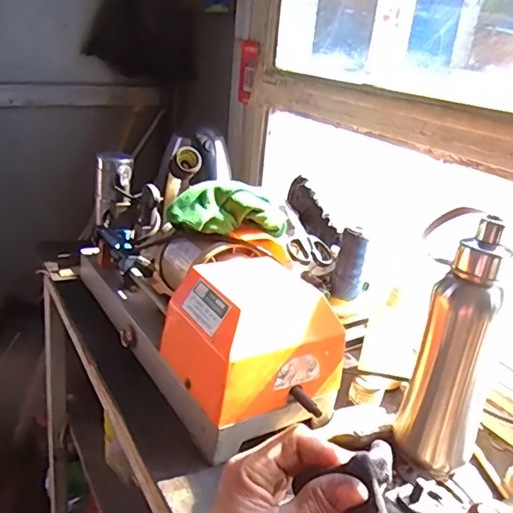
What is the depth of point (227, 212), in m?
0.605
